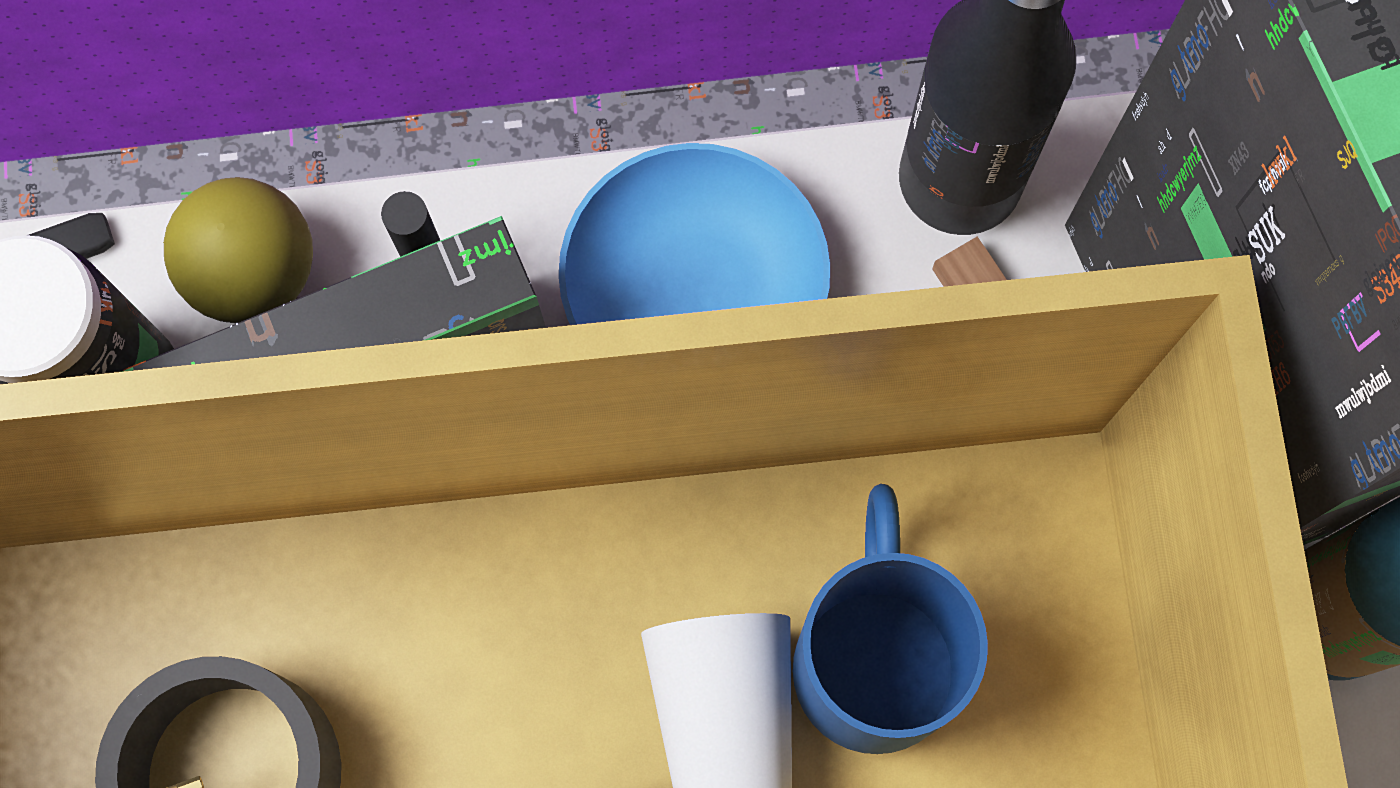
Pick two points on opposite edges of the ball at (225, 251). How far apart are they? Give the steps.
True size ≈ 6.5 cm
Endpoints: (168, 275), (304, 220)
Size in the image = √((304 - 168)² + (275 - 220)²) = 147 px
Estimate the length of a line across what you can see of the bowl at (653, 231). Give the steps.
True size ≈ 11.7 cm
Endpoints: (563, 241), (815, 214)
Size in the image = √((815 - 563)² + (241 - 214)²) = 253 px
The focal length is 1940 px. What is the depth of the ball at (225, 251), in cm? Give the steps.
Distance from the camera = focal length · true size / size in the image = 1940 · 6.5 / 147 = 85.8 cm
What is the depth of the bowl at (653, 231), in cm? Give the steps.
Distance from the camera = focal length · true size / size in the image = 1940 · 11.7 / 253 = 89.7 cm
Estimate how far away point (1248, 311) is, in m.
0.68
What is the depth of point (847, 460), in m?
0.89
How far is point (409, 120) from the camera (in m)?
1.67
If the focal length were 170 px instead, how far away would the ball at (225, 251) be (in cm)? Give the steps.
Distance from the camera = focal length · true size / size in the image = 170 · 6.5 / 147 = 7.5 cm
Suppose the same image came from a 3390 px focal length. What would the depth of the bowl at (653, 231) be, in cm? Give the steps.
Distance from the camera = focal length · true size / size in the image = 3390 · 11.7 / 253 = 156.8 cm
